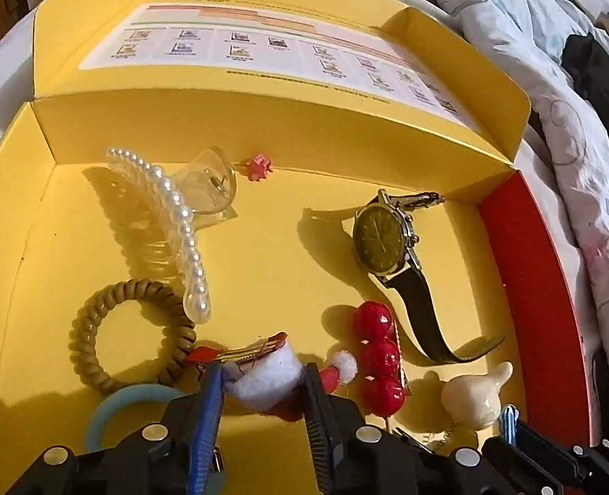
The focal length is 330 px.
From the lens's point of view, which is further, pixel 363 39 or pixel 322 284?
pixel 363 39

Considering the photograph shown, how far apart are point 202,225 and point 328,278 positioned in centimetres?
7.2

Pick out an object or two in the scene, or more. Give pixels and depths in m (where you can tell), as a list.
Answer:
- red-and-white Santa-hat hair clip (272,382): 0.104 m
- spiral hair tie (127,337)
- tiny pink star clip (258,167): 0.191 m
- watch (390,240): 0.162 m
- red-ball clip (379,358): 0.142 m
- light blue ring (105,417)

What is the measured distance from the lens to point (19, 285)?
0.125m

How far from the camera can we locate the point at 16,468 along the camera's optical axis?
82 mm

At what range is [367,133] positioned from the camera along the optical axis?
188 millimetres

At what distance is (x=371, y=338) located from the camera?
150 mm

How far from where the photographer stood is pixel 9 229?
11.9 centimetres

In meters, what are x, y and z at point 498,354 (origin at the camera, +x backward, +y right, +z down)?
(-0.187, 0.132, 0.065)

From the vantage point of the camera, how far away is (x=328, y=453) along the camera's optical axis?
6.9cm

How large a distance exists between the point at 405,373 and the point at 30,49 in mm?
402

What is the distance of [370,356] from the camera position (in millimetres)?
145

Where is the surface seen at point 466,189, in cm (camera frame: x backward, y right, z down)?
(-23.5, 12.6, -4.7)

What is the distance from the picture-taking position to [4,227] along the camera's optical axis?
0.372 feet

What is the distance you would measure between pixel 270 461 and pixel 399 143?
0.619ft

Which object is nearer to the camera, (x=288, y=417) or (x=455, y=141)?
(x=288, y=417)

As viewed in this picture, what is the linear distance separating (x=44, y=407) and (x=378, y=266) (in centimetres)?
17.9

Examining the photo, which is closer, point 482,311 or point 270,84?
point 270,84
